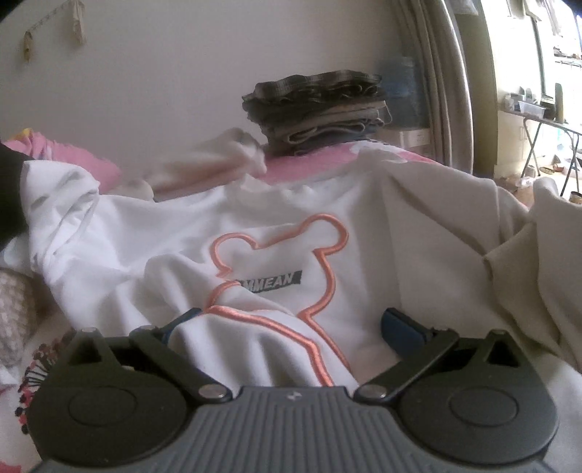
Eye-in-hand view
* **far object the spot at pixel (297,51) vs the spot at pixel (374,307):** spot at pixel (297,51)
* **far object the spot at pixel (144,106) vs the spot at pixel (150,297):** spot at pixel (144,106)
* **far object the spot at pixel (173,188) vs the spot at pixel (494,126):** spot at pixel (494,126)
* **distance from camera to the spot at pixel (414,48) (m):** 1.087
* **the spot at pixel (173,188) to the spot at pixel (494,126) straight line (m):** 1.754
